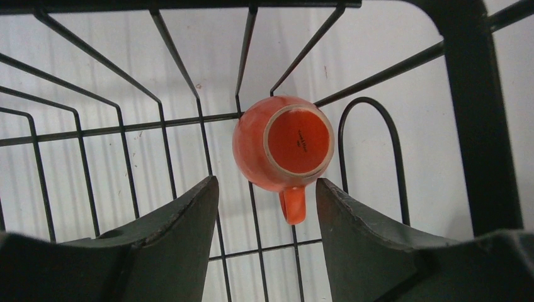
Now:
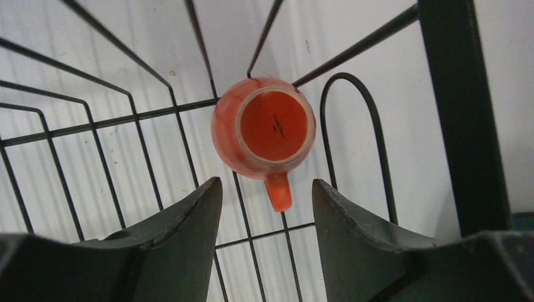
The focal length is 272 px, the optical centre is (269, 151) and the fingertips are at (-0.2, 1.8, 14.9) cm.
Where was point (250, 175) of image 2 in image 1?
[268, 186]
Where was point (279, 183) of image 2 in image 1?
[296, 196]
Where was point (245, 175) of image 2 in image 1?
[262, 187]
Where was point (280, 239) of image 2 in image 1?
[289, 253]
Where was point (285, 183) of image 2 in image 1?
[302, 196]
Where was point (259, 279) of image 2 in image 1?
[265, 292]
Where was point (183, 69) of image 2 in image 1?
[209, 83]
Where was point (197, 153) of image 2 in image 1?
[214, 163]
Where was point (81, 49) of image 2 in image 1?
[117, 58]
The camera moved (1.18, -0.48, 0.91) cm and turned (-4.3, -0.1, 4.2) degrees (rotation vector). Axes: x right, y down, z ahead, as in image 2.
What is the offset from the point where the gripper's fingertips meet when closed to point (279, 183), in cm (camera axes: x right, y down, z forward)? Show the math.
In image 1: (296, 196)
Lens distortion: small
Without the rotation = (296, 196) rotated by (4.3, 0.1, -4.2) degrees = (299, 173)
Parallax in x = 299 - 279 = 20 px
Pixels from centre = 299 - 269 = 30 px
Depth = (focal length * move right - pixels from centre * move ahead) / parallax = (272 * 1.18 - 30 * 0.91) / 20 = (320.96 - 27.3) / 20 = 293.66 / 20 = 14.7 cm
Right of the camera = (x - centre x) * depth / focal length = (279 - 269) * 14.7 / 272 = 0.5 cm
Down from the camera = (y - centre y) * depth / focal length = (183 - 151) * 14.7 / 272 = 1.7 cm
From the fingertips = (right, down, depth) - fingertips = (0.5, 1.7, 14.7) - (-0.2, 1.8, 14.9) = (0.7, -0.1, -0.2) cm
If I closed now, would that point be between the fingertips? yes
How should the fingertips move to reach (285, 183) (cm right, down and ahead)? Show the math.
In image 1: (302, 196)
Lens distortion: small
Without the rotation = (302, 196) rotated by (4.3, 0.1, -4.2) degrees = (305, 173)
Parallax in x = 305 - 285 = 20 px
Pixels from centre = 305 - 269 = 36 px
Depth = (focal length * move right - pixels from centre * move ahead) / parallax = (272 * 1.18 - 36 * 0.91) / 20 = (320.96 - 32.76) / 20 = 288.2 / 20 = 14.4 cm
Right of the camera = (x - centre x) * depth / focal length = (285 - 269) * 14.4 / 272 = 0.8 cm
Down from the camera = (y - centre y) * depth / focal length = (183 - 151) * 14.4 / 272 = 1.7 cm
From the fingertips = (right, down, depth) - fingertips = (0.8, 1.7, 14.4) - (-0.2, 1.8, 14.9) = (1.0, -0.1, -0.5) cm
If I closed now, would that point be between the fingertips? yes
